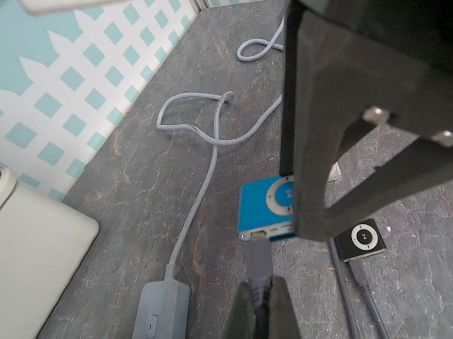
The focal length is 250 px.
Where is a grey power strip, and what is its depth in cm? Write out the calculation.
Location: (161, 319)
Opposite edges: (133, 331), (185, 336)
Size in the image = sqrt((185 - 133)^2 + (336 - 331)^2) = 52 px
Real size: about 4.9 cm
Depth = focal length * real size / size in the image = 250 * 4.9 / 52 = 23.6 cm
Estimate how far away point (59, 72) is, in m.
0.44
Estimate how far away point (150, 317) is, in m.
0.24
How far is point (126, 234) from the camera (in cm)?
34.4
